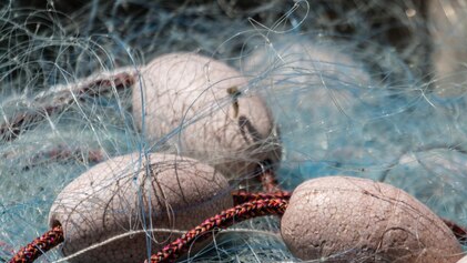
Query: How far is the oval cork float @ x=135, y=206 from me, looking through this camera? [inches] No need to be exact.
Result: Estimated at 32 inches.
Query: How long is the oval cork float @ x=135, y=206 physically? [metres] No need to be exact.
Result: I make the oval cork float @ x=135, y=206 about 0.10 metres.
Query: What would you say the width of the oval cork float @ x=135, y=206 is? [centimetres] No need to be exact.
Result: 6 centimetres wide.
